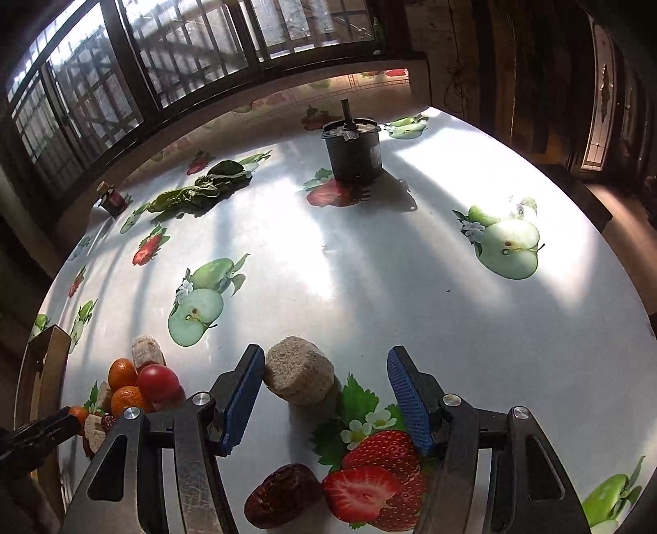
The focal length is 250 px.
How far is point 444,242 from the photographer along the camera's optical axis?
181mm

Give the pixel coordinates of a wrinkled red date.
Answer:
(283, 499)

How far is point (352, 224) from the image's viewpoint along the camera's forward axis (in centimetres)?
21.6

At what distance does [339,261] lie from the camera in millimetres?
193

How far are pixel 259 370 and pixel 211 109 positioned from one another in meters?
1.21

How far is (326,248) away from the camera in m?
0.20

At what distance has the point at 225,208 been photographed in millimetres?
290

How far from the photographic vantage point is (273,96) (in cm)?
39.7

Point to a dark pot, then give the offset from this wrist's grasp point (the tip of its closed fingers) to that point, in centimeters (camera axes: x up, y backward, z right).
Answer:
(352, 150), offset (16.9, -9.7, 2.7)

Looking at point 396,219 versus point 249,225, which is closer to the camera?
point 396,219

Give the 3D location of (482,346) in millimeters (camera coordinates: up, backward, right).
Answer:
(-37, -127, 95)

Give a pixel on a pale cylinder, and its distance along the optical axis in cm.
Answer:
(299, 376), 10.7 cm

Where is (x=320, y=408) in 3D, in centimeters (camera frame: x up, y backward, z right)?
(-7.0, -12.9, -0.3)

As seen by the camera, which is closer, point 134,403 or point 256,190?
point 134,403

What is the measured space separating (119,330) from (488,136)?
0.46 meters

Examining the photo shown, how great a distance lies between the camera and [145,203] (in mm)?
425

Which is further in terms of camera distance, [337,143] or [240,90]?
[240,90]

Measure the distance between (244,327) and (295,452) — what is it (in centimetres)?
9.5

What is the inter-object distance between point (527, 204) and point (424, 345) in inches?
5.99

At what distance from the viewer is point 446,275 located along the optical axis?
162 mm
